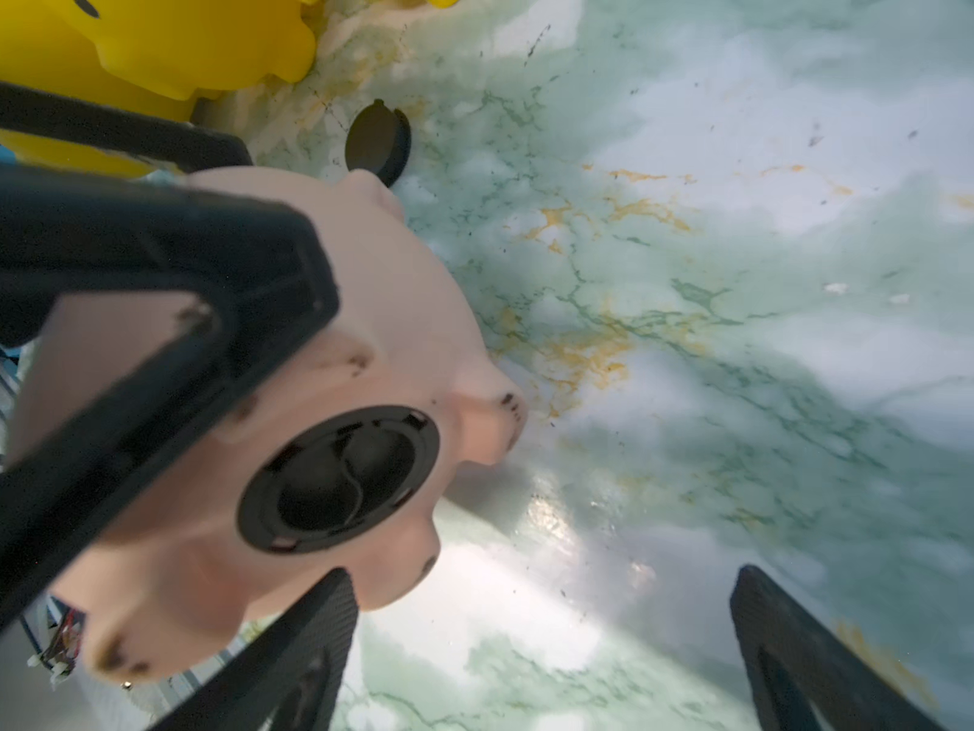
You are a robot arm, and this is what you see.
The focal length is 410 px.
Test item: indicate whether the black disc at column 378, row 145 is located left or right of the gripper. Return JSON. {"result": "left"}
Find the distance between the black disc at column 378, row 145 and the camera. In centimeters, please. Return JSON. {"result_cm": 17.8}
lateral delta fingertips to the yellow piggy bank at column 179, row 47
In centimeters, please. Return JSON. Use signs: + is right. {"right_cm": -15.4}
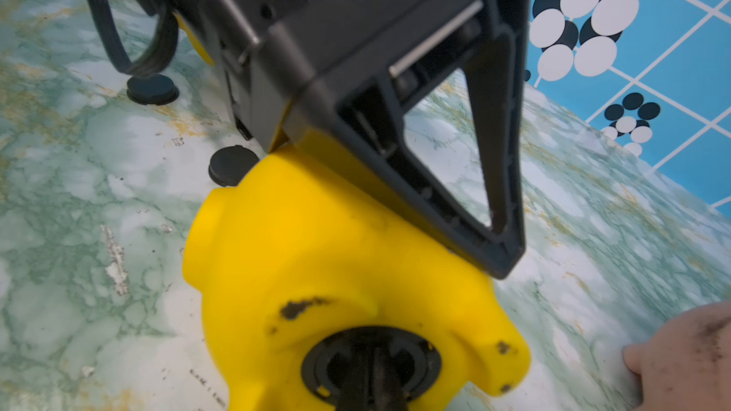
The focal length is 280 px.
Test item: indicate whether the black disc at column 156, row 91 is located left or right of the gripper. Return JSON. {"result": "left"}
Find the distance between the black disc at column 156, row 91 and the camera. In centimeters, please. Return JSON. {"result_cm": 22.9}
